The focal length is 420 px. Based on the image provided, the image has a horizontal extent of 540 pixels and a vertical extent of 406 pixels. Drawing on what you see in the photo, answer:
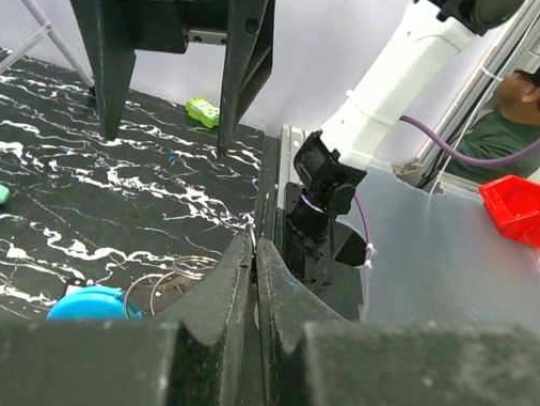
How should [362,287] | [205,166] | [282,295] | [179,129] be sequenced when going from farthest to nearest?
1. [179,129]
2. [205,166]
3. [362,287]
4. [282,295]

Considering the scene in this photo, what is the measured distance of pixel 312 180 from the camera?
53.3 cm

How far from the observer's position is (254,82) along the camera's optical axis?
0.287 meters

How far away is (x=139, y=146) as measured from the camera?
25.40 inches

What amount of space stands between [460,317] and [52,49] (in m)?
0.815

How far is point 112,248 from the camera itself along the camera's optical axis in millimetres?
485

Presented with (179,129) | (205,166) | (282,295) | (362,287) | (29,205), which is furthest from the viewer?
(179,129)

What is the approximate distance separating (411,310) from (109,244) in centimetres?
40.6

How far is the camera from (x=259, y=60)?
0.276 m

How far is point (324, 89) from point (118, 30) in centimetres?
56.6

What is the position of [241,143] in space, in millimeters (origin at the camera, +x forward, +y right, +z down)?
(755, -51, -107)

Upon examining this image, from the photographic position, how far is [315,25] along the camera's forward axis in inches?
28.10

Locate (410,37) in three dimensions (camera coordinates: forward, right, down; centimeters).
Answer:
(44.2, 14.9, -17.5)

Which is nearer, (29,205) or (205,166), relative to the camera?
(29,205)

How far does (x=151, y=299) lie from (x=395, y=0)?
60.2 centimetres

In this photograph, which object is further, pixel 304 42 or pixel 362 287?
pixel 304 42

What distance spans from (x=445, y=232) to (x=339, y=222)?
8.95 inches

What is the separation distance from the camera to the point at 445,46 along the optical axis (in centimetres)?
43.0

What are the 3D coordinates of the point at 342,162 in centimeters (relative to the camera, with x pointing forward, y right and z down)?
(51.4, 8.8, -4.9)

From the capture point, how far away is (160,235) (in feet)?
1.724

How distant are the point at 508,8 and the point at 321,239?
348mm

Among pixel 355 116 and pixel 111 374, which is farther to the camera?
pixel 355 116

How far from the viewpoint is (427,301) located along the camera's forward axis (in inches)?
23.80
